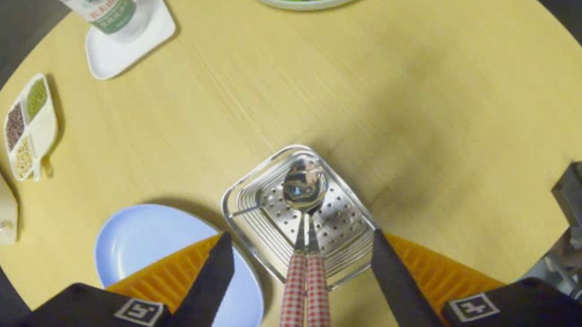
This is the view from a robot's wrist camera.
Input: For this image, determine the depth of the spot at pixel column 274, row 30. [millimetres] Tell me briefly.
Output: The camera is 308 mm from the spot at pixel column 274, row 30.
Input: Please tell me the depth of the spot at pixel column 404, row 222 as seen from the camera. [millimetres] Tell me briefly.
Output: Roughly 261 mm.
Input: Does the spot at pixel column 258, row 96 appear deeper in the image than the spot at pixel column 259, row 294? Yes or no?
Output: yes
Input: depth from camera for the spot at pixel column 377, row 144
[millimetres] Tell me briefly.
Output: I'd say 273 mm.
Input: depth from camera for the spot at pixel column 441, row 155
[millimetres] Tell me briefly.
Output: Its depth is about 262 mm.
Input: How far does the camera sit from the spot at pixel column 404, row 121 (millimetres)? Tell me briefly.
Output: I'd say 272 mm.
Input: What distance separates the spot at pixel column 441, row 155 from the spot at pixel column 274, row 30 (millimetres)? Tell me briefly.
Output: That's roughly 244 mm.
